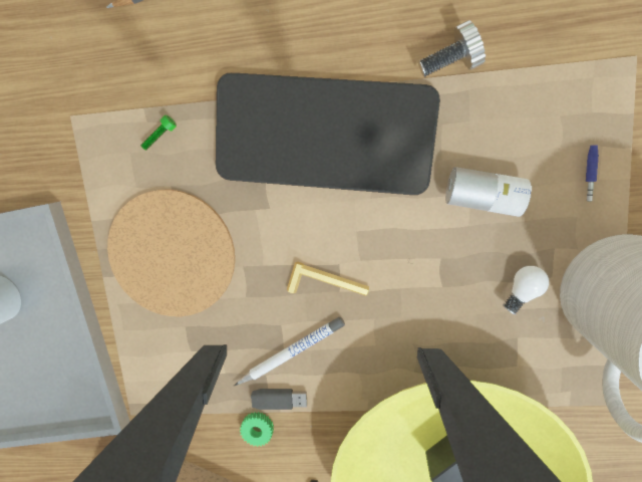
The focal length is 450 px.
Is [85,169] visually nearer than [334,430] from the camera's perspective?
Yes

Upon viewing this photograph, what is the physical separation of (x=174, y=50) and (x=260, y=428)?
0.303 metres

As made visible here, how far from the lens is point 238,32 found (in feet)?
1.046

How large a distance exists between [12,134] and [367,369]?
0.335m

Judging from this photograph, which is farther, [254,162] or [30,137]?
[30,137]

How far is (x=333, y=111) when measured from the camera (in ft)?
1.035

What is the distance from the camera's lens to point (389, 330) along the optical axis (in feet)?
1.169

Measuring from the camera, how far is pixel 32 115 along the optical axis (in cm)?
34.8

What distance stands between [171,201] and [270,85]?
0.379ft

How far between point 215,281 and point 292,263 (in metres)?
0.063

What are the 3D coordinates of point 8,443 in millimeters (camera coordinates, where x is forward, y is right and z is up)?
(403, -278, -180)

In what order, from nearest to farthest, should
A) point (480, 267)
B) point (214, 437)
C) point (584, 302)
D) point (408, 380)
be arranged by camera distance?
point (584, 302)
point (480, 267)
point (408, 380)
point (214, 437)

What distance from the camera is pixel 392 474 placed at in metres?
0.379

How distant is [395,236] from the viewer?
0.339 meters

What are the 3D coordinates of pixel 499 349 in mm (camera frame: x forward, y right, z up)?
(351, 138, -84)

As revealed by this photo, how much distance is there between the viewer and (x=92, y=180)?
13.91 inches

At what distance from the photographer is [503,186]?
299 millimetres
